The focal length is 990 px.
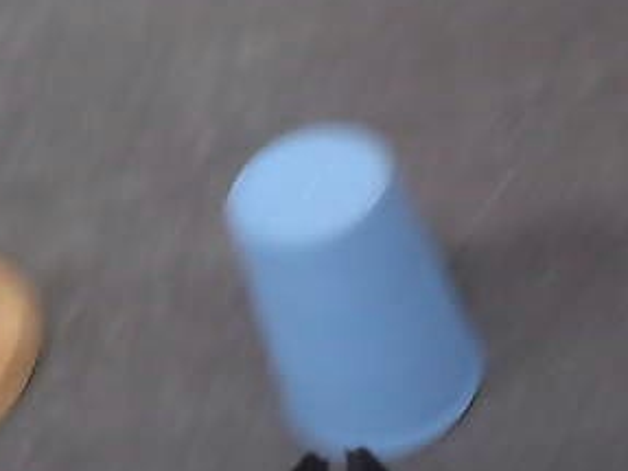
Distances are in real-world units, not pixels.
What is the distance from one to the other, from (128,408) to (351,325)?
0.453ft

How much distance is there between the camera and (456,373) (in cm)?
37.0

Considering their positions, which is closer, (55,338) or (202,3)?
(55,338)

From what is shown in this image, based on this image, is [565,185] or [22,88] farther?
[22,88]

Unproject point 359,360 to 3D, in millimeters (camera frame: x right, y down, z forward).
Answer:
(16, 43, 343)

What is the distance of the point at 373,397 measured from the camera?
0.354m

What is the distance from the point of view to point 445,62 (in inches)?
21.51

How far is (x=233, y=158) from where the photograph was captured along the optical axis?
0.534m

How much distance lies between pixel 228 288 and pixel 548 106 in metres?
0.184

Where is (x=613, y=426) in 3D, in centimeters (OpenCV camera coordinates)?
(10.9, 6.9, 35.7)

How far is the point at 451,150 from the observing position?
49.1cm

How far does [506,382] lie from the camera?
0.383 meters

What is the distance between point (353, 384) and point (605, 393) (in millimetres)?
97

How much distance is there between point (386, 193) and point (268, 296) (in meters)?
0.055

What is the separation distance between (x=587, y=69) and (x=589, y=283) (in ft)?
0.488

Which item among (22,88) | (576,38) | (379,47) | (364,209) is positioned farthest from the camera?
(22,88)

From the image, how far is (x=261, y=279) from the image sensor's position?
334mm

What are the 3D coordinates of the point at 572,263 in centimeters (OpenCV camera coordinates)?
(11.0, 1.2, 41.8)

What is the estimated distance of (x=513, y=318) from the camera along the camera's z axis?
0.405m

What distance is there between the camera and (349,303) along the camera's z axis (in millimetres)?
328

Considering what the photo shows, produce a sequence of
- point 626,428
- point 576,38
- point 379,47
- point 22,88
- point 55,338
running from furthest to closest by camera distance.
1. point 22,88
2. point 379,47
3. point 576,38
4. point 55,338
5. point 626,428

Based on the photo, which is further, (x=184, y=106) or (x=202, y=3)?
(x=202, y=3)

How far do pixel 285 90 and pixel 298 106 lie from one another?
0.020 m
